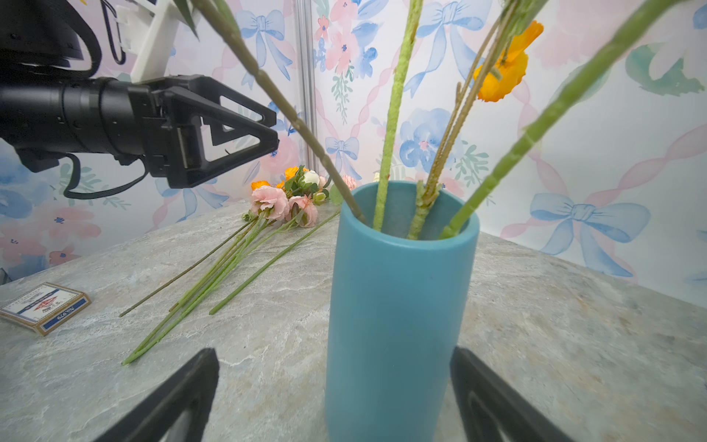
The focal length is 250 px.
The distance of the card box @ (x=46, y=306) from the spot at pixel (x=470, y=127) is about 758 millimetres.
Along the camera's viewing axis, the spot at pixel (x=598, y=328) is 321 millimetres out.
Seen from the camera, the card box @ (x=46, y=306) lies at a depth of 346 millimetres.
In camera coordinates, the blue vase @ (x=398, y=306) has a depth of 119 millimetres.
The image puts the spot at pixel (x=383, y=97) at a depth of 620 millimetres.
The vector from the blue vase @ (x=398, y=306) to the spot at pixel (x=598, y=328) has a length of 382 millimetres.
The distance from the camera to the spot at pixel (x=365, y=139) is 701 millimetres.
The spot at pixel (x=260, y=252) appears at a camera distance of 472 millimetres.
